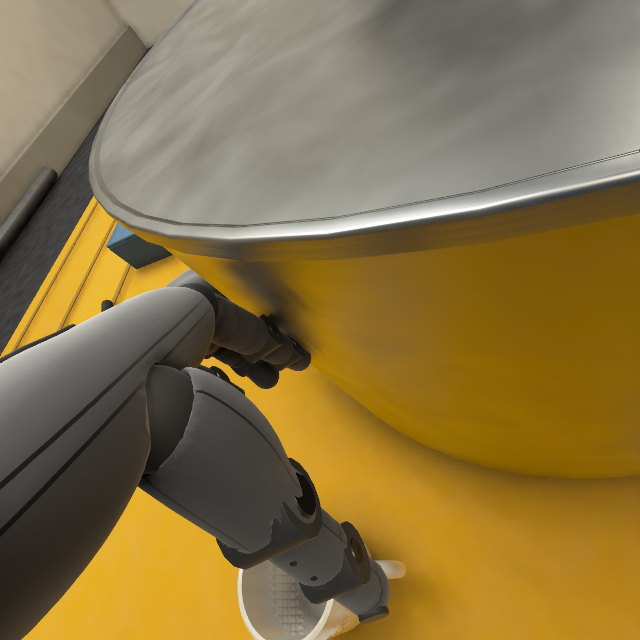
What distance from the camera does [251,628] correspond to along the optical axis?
26.0cm

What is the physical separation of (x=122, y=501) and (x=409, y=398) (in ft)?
0.522

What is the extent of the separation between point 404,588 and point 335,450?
13.4cm

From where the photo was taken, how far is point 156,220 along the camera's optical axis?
12.9cm

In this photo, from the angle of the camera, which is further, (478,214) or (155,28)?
(155,28)

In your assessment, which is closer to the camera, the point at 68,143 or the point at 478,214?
the point at 478,214

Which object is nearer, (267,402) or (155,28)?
(267,402)

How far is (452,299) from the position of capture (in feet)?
0.323

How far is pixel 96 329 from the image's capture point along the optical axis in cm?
8.2

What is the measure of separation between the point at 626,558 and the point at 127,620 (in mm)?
485

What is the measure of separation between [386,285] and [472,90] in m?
0.050

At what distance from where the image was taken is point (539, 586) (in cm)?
27.0

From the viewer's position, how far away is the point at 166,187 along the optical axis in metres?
0.145

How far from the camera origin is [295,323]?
15.9 cm

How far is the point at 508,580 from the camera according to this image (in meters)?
0.279

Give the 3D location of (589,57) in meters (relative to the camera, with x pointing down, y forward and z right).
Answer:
(-0.053, 0.074, 0.055)

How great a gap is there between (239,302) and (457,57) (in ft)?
0.429

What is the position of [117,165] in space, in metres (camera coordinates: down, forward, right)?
(-0.082, 0.194, -0.108)

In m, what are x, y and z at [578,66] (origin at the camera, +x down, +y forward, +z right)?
(-0.051, 0.074, 0.052)

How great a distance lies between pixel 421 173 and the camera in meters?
0.079

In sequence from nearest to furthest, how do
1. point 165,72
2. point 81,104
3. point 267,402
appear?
point 165,72, point 267,402, point 81,104

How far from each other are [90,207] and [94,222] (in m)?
0.166

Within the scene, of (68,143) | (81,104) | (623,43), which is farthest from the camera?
(81,104)
